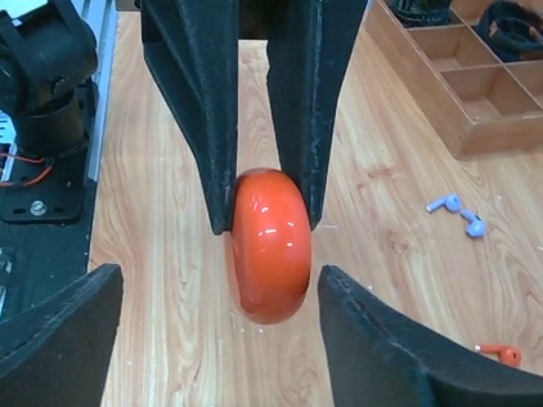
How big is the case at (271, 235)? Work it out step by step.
Physical size ≈ 4.6 cm
Edges: (271, 169), (271, 323)
Apparent size = 323 − 169 = 154 px
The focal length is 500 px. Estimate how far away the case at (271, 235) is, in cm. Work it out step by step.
Distance from the camera = focal length × physical size / apparent size = 500 × 4.6 / 154 = 14.9 cm
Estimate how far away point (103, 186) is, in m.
0.480
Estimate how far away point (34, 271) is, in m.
0.413
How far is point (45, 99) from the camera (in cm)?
40.6
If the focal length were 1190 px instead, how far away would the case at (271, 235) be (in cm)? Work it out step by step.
Distance from the camera = focal length × physical size / apparent size = 1190 × 4.6 / 154 = 35.5 cm
